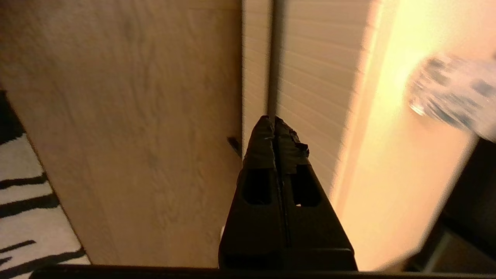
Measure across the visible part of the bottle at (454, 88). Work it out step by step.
Actual size ≈ 7.1 cm
Opposite edges: (451, 125), (458, 57)
Size in the image = √((458 − 451)² + (125 − 57)²) = 68 px
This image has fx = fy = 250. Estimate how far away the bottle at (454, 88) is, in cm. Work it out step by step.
Distance = focal length × actual size ÷ size in the image = 250 × 7.1 ÷ 68 = 26.1 cm
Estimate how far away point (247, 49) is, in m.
0.492
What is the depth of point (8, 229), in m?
0.569
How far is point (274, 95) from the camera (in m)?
0.408
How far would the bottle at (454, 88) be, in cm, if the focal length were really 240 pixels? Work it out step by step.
Distance = focal length × actual size ÷ size in the image = 240 × 7.1 ÷ 68 = 25.1 cm
